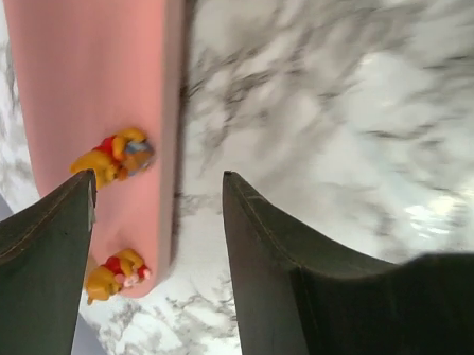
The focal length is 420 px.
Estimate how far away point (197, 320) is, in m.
0.374
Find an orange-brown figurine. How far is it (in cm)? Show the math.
Location: (124, 270)
Opposite edges: (105, 261), (120, 289)
Size in pixels = √((120 − 105)² + (289 − 261)²) = 32 px
True size ≈ 2.5 cm
Distance from the camera = focal length × true size ÷ size in pixels = 420 × 2.5 ÷ 32 = 32.8 cm
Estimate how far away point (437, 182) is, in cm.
18.6
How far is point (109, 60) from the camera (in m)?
0.269
